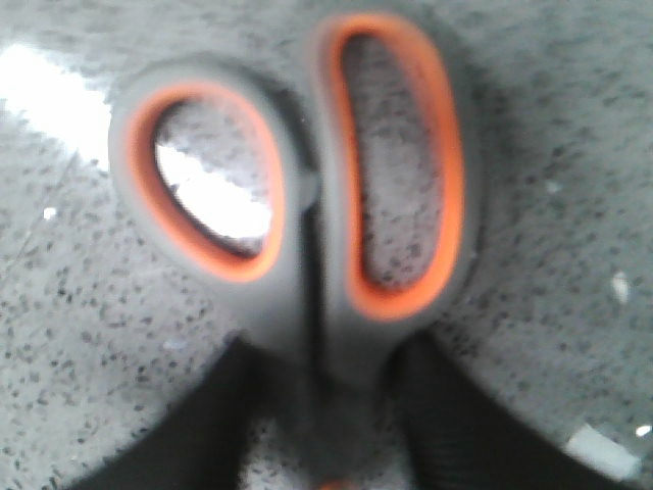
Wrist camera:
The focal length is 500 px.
**Guess how far the surface at column 319, row 279 is from the lens. No need to be exact.**
10 cm

**Using depth, how far is the surface at column 636, row 83 from the surface at column 109, row 241? No need to be exact.**
12 cm

**Kindly provide the distance between the surface at column 242, row 468 and the surface at column 117, row 105. No need to be exact.**
7 cm

